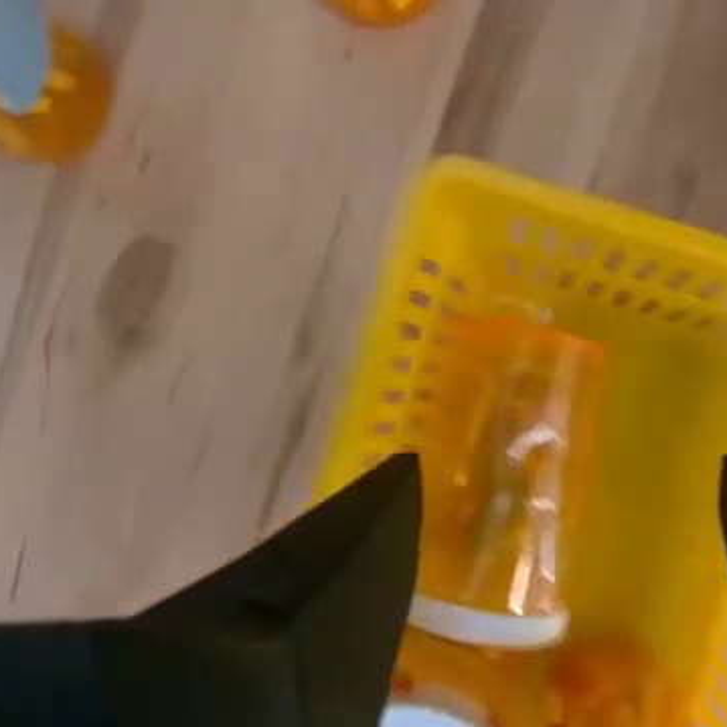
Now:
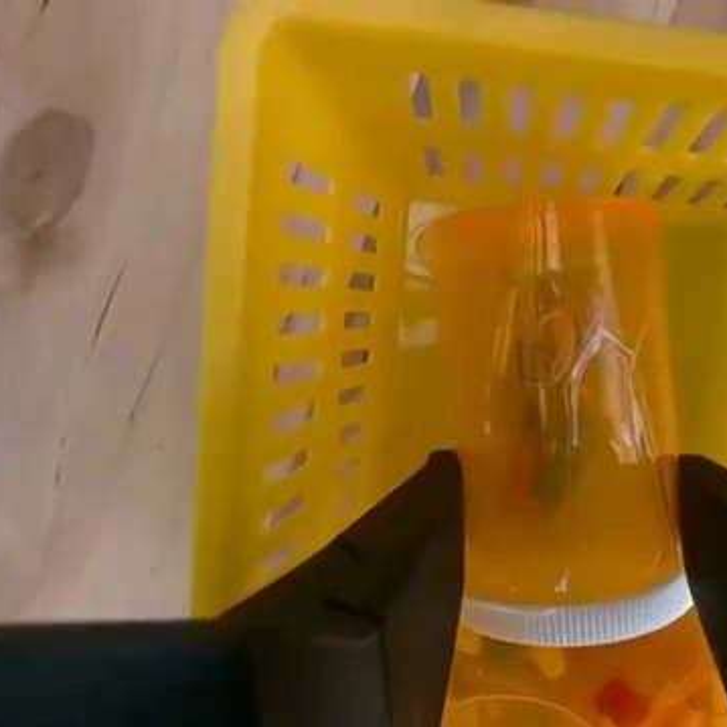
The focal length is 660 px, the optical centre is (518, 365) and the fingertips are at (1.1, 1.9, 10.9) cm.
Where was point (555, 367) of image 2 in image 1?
[510, 442]
